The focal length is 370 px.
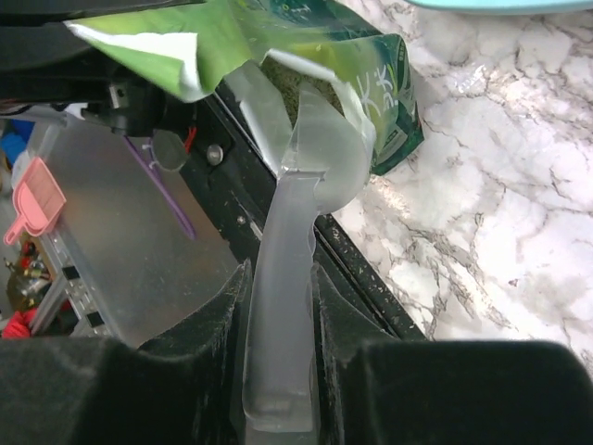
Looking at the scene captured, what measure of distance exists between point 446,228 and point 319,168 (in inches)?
9.39

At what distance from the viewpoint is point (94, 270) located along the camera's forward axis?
2.416 feet

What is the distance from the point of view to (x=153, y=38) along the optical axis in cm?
18.1

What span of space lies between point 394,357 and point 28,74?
248 mm

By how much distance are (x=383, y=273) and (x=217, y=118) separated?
1.022ft

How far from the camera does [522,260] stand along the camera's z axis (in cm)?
34.3

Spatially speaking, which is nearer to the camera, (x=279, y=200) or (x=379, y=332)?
(x=379, y=332)

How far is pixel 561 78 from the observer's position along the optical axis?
12.26 inches

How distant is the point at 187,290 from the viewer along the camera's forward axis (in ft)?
1.945

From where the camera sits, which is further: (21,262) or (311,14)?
(21,262)

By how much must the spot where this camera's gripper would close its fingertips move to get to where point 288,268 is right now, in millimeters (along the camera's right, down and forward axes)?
(2, -3, -15)

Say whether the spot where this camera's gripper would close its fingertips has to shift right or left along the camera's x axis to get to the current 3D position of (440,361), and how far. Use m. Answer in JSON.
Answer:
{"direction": "right", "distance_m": 0.019}

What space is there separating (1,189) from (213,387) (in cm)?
300.8

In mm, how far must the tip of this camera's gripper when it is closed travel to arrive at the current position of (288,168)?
58

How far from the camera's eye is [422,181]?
38.2 centimetres

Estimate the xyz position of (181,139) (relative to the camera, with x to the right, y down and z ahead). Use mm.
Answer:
(-180, -130, 554)

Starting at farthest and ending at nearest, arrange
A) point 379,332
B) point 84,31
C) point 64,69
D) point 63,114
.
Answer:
1. point 63,114
2. point 64,69
3. point 84,31
4. point 379,332

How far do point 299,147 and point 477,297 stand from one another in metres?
0.278

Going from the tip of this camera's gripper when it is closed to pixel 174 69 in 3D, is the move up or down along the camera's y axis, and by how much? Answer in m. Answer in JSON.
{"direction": "up", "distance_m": 0.094}

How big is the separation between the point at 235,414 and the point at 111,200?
677mm

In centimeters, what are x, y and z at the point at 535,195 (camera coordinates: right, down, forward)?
(21.7, -2.7, 33.1)

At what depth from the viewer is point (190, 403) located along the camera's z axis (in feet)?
0.187

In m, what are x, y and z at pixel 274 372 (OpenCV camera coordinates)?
(-0.007, 0.044, 0.107)

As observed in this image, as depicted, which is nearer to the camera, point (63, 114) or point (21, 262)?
point (63, 114)

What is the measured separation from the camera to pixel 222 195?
526 millimetres

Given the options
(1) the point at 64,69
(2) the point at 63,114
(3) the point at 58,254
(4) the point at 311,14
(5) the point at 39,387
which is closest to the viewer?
(5) the point at 39,387

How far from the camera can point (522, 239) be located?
34.1 centimetres
